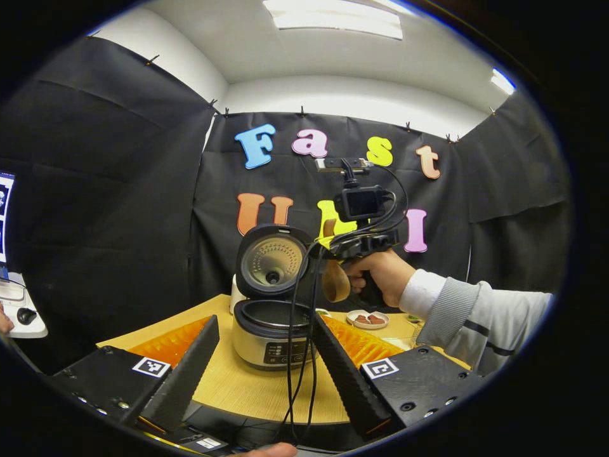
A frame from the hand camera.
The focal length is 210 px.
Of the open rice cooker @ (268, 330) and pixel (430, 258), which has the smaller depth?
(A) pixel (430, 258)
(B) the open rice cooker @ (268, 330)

(B) the open rice cooker @ (268, 330)

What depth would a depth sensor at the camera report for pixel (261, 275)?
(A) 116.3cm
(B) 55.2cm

(B) 55.2cm

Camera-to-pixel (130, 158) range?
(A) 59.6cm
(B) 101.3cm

(A) 59.6cm

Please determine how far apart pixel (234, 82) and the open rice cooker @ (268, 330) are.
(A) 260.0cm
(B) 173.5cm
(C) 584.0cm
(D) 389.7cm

(A) 260.0cm

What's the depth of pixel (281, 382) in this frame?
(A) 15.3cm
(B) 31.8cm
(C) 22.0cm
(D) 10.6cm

(B) 31.8cm

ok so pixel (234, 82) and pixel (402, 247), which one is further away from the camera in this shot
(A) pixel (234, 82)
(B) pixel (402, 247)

(A) pixel (234, 82)

